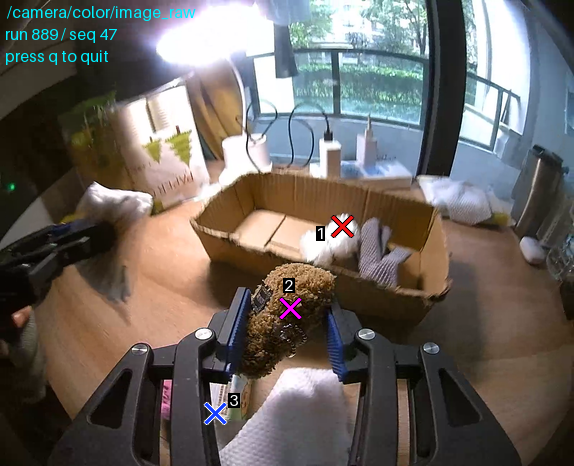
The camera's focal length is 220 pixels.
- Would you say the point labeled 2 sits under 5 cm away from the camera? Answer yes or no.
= no
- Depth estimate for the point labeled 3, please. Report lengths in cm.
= 11
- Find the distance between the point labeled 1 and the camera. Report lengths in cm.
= 24
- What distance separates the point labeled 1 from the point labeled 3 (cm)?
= 21
